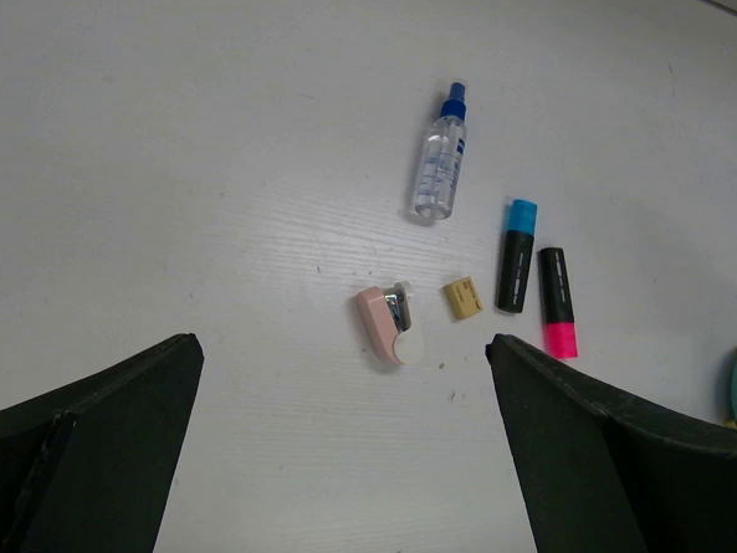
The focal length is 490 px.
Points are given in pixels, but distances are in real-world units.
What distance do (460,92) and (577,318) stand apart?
0.239 m

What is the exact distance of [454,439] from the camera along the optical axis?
39.8 cm

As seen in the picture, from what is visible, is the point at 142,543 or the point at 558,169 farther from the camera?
the point at 558,169

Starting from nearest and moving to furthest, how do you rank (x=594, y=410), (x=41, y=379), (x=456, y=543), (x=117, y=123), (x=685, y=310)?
(x=594, y=410)
(x=41, y=379)
(x=117, y=123)
(x=456, y=543)
(x=685, y=310)

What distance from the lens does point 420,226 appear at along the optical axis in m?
0.424

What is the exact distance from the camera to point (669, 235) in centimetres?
53.5

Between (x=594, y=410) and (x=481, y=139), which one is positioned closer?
(x=594, y=410)

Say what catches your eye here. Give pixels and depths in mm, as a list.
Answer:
- pinkish eraser (389, 324): 371 mm
- blue-black highlighter (515, 254): 438 mm
- tan eraser (462, 298): 413 mm
- pink-black highlighter (557, 301): 447 mm

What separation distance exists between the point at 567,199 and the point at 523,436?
1.375 feet

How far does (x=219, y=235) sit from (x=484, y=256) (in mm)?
231

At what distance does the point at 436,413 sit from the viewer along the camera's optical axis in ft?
1.301

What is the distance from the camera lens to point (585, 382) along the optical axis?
0.101m

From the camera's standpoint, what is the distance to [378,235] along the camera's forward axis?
40.8 centimetres

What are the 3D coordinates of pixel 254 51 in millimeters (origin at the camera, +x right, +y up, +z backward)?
(-93, 183, -398)

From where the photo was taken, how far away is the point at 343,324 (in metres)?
0.382

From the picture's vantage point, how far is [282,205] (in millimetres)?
382

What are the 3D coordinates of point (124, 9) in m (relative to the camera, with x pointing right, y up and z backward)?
(-0.184, 0.201, -0.367)

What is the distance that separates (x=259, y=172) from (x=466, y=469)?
29.3cm
